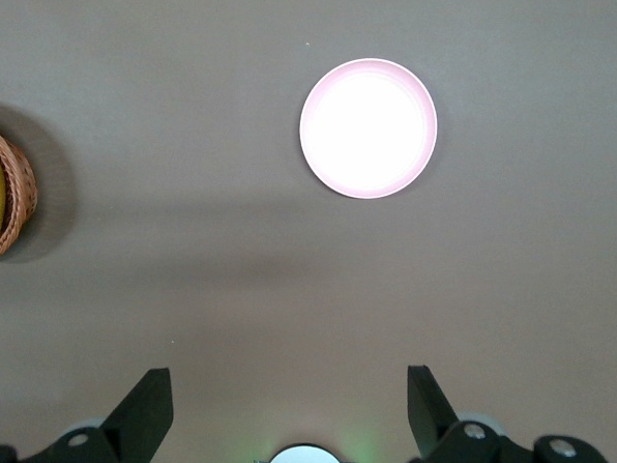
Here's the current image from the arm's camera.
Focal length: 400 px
which is deeper the point at (321, 39) or the point at (255, 313)
=> Farther: the point at (255, 313)
For the log: distance between the point at (395, 380) and the point at (255, 313)?
=> My estimate is 0.266 m.
Distance of the point at (526, 231) from the lens?
=> Around 0.615 m.
camera to the point at (310, 60) distance pls
=> The depth is 0.576 m.
the camera and the point at (399, 290) more than 1 m apart?
=> no
how far the point at (526, 231) from the point at (399, 290)
=> Somewhere around 0.218 m.
Say the depth of the point at (442, 261).
=> Approximately 0.632 m.
